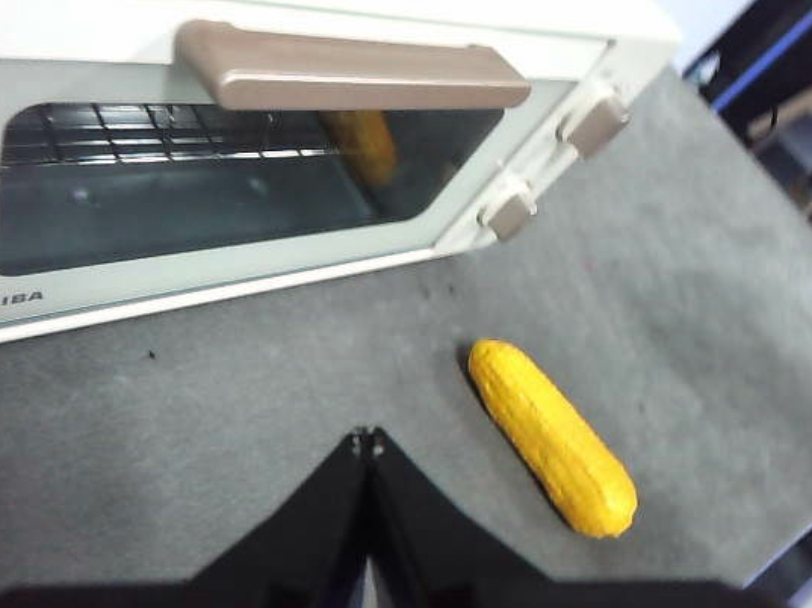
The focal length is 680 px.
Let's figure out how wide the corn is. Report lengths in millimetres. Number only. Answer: 44
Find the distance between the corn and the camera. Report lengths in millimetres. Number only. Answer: 402
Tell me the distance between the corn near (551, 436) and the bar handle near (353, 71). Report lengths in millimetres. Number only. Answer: 265
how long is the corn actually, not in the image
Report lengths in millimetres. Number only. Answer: 137
